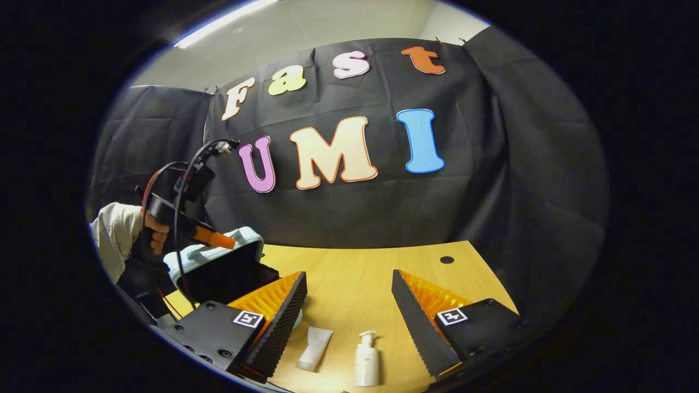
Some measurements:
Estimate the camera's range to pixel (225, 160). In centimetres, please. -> 86.4 cm
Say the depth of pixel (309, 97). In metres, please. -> 0.701 m
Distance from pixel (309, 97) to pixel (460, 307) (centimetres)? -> 94.4 cm
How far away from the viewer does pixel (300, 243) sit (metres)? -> 0.865 m
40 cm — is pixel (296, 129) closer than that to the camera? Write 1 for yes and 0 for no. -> 0
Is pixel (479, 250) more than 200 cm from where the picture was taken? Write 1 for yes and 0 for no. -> 0
